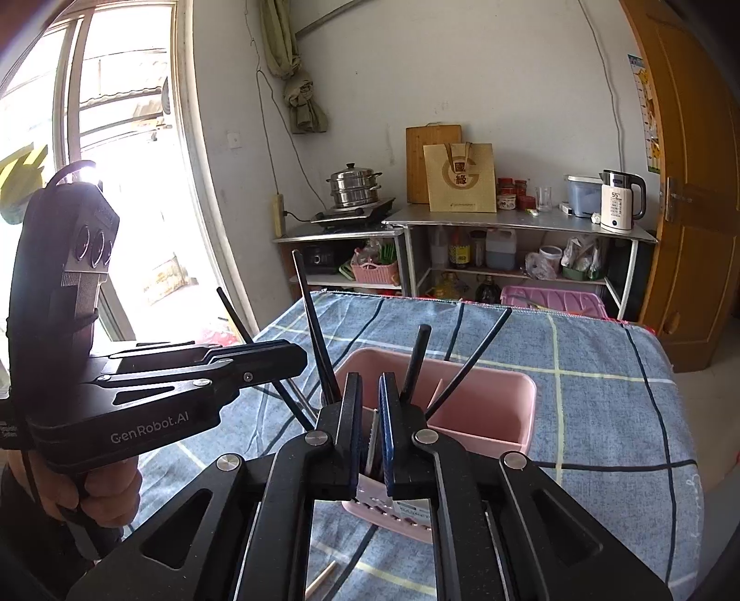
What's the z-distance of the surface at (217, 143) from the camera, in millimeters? Approx. 1039 mm
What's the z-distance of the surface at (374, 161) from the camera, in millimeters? Approx. 1493 mm
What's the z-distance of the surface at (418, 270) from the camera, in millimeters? Approx. 1332 mm
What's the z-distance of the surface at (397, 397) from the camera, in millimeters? Approx. 99 mm
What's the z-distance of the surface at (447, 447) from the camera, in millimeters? Approx. 72 mm
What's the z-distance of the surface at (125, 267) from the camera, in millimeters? Approx. 2603 mm
